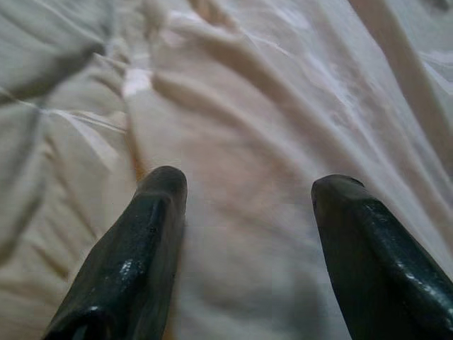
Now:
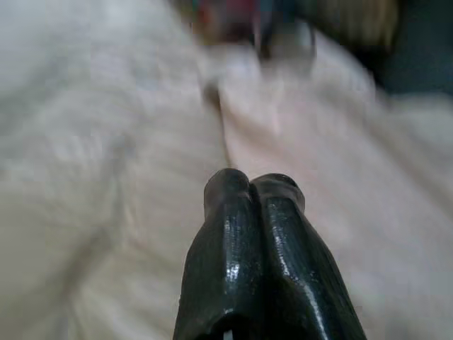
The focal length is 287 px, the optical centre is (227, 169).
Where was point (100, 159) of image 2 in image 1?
out of view
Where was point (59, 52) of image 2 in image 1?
out of view
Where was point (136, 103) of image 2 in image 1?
out of view
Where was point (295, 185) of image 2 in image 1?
on the gripper
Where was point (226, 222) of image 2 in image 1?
on the gripper
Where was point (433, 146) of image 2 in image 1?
out of view
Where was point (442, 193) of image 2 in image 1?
out of view
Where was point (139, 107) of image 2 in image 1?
out of view
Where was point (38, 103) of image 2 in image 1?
out of view
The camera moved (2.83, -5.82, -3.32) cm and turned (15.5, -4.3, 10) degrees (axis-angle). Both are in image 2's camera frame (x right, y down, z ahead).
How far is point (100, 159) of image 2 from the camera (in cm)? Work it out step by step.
Same point in image 1: out of view, so can't triangulate
Estimated depth ~ 30.0 cm
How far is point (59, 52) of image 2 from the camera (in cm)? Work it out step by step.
Same point in image 1: out of view, so can't triangulate
Estimated depth ~ 36.2 cm
